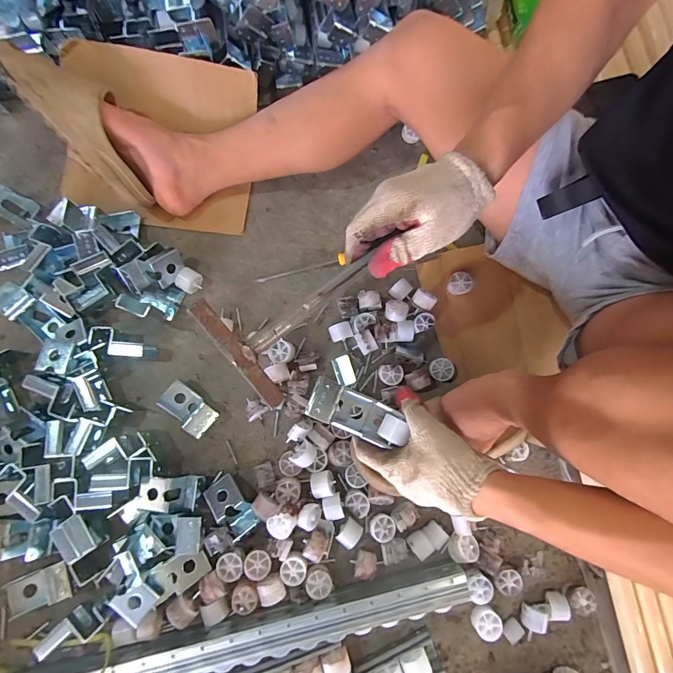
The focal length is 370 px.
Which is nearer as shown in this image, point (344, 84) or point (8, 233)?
point (344, 84)

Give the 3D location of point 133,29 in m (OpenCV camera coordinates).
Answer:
(-0.319, -0.480, 0.577)

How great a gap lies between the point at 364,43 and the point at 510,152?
0.40 m

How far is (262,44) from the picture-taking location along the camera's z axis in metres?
0.58

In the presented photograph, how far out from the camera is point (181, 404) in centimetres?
54.8

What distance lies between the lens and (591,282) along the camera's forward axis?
0.43 m

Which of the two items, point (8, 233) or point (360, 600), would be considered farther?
point (8, 233)

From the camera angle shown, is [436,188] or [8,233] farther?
[8,233]

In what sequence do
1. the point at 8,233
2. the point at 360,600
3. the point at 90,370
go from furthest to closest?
the point at 8,233, the point at 90,370, the point at 360,600

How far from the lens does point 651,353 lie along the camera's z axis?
0.25 m

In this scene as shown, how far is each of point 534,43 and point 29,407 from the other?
2.471ft

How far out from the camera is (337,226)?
0.61 metres

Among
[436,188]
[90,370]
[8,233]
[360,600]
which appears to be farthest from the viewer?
[8,233]

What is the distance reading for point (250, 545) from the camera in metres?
0.52

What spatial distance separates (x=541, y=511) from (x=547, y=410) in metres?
0.09

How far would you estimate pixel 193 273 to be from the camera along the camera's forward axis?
0.57 meters

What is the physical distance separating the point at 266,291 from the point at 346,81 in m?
0.32

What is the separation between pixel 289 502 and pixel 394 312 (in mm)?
308

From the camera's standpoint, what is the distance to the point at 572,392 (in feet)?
1.03

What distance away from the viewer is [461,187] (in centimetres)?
31.8

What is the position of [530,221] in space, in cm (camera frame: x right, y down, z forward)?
(25.4, -15.0, 48.2)

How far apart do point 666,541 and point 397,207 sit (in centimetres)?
32.4

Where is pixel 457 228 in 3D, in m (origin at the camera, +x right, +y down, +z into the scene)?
(0.108, -0.096, 0.328)
